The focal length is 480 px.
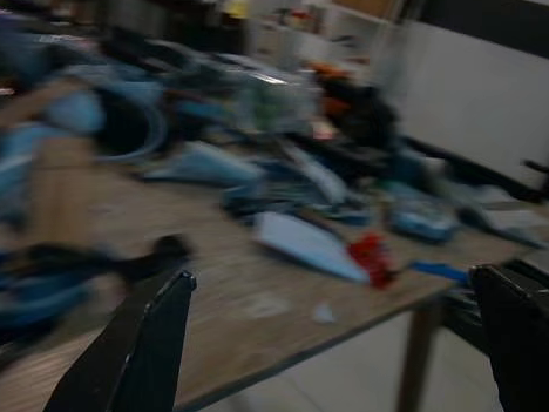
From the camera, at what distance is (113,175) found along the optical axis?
1.322ft

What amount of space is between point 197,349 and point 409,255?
0.812 feet

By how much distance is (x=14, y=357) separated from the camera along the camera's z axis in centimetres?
20.7

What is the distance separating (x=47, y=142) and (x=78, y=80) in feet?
0.330

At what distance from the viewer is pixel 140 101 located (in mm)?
453

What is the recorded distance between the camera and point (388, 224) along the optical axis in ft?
1.553

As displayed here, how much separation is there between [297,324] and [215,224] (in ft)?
0.401

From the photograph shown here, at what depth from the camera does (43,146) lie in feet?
1.153

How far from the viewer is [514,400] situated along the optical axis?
85 millimetres

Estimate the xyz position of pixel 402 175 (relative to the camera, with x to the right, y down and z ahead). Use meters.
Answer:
(0.158, -0.037, 0.578)

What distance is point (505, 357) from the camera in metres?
0.090

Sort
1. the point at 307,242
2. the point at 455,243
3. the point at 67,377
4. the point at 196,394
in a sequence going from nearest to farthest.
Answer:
the point at 67,377, the point at 196,394, the point at 307,242, the point at 455,243

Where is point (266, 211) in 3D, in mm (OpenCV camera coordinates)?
(-5, 5, 399)

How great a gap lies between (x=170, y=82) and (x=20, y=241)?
39.8 centimetres

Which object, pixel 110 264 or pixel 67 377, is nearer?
pixel 67 377

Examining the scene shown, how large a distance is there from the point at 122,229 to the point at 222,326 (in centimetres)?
11.1

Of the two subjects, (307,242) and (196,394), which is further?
(307,242)

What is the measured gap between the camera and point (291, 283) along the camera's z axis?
0.323 m

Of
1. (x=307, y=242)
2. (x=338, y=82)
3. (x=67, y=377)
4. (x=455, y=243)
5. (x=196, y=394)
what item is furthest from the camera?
(x=338, y=82)

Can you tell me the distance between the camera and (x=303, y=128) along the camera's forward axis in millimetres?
596

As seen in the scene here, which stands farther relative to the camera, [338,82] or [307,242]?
[338,82]

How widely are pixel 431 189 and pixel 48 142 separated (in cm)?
41.2

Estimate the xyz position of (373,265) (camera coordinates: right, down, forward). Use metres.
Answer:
(0.078, 0.047, 0.368)
